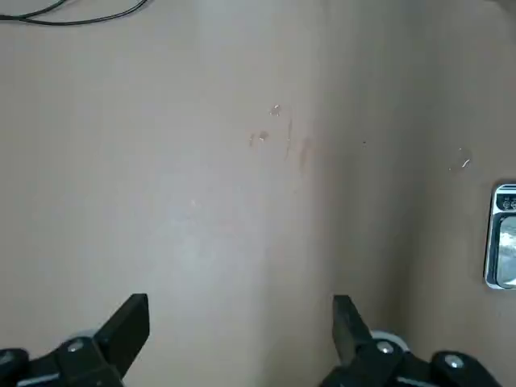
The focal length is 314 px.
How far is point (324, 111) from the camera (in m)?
0.587
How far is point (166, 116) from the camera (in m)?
0.596
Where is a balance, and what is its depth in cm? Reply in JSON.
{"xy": [504, 238], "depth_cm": 58.3}
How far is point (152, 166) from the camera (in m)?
0.609
